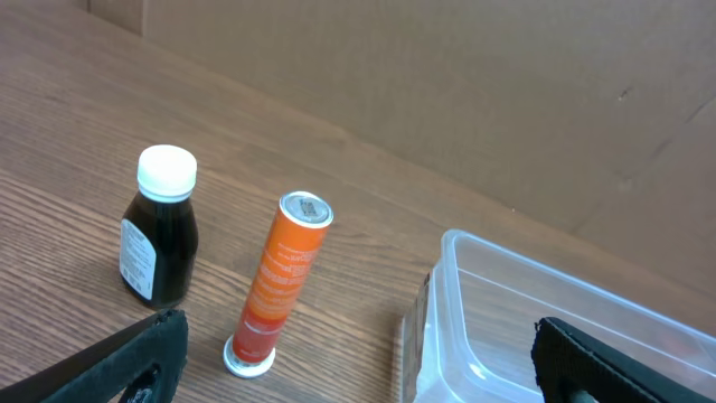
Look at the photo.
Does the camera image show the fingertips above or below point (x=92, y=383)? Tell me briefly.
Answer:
In the camera image, the fingertips are above point (x=92, y=383).
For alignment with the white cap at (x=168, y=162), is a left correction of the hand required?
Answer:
Yes.
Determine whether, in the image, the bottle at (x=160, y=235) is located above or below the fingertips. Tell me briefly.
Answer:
The bottle at (x=160, y=235) appears above the fingertips in the image.
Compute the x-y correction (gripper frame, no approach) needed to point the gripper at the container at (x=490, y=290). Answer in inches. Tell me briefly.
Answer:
Move the gripper 4.2 inches right and 4.8 inches down.
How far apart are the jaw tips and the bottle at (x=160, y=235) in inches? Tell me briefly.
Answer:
I estimate 6.6 inches.
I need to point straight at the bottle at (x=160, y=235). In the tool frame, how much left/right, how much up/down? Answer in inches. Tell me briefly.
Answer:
The gripper should go 4.6 inches left and 1.6 inches down.
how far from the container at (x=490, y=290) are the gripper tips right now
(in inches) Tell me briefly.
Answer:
The container at (x=490, y=290) is 9.0 inches away.
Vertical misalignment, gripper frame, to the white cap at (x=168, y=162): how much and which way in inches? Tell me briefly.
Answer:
Shift 0.1 inches up to line up.
